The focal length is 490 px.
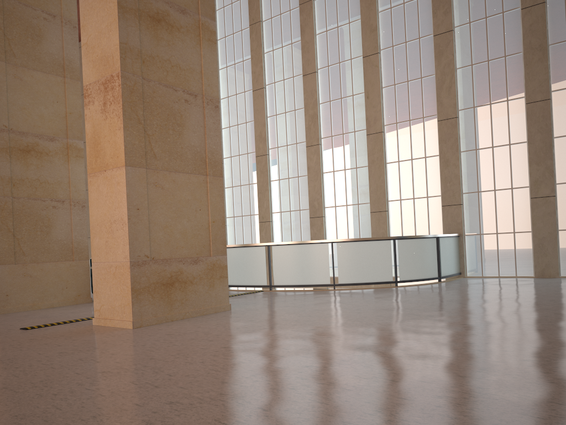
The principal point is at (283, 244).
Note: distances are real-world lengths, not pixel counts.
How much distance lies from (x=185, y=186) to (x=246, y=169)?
49.1 ft

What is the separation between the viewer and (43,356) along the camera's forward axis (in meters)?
8.06

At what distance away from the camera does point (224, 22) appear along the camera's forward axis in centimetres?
2741

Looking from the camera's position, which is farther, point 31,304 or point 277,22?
point 277,22

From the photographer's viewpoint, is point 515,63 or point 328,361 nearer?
point 328,361

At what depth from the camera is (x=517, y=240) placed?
18.6 metres

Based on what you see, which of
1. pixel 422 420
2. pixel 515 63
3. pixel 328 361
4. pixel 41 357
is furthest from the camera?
pixel 515 63

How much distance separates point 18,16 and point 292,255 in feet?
38.5

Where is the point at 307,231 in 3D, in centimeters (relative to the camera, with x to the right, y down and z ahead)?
(123, -68, 2437)

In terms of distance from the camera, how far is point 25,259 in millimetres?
15288

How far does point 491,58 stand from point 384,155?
217 inches

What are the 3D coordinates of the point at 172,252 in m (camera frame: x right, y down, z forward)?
(-2.62, 0.19, 11.55)

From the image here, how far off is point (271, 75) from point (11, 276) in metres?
16.3

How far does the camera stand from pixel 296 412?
15.6ft

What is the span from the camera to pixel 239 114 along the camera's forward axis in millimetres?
26892

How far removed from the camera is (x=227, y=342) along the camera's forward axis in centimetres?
848

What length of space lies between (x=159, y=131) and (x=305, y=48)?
48.8 feet

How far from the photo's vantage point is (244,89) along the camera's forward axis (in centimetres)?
2665

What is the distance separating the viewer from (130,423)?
4705 mm

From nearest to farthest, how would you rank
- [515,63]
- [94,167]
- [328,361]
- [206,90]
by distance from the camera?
[328,361]
[94,167]
[206,90]
[515,63]

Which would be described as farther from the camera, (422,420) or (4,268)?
(4,268)

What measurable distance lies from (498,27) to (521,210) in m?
7.06

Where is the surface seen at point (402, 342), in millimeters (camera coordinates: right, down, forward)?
(1902, 1558, 7810)
